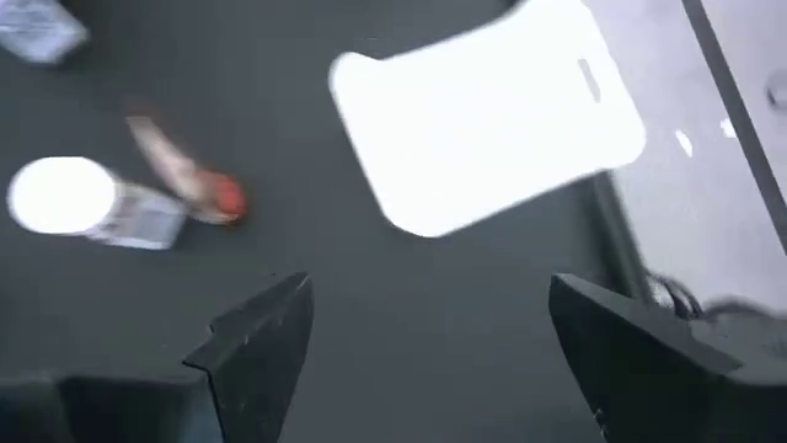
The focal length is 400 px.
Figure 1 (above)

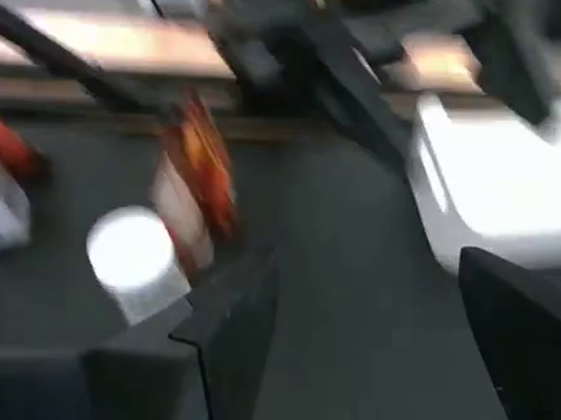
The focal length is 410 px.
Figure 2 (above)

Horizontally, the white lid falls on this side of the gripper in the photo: left
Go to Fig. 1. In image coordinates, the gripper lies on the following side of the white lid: right.
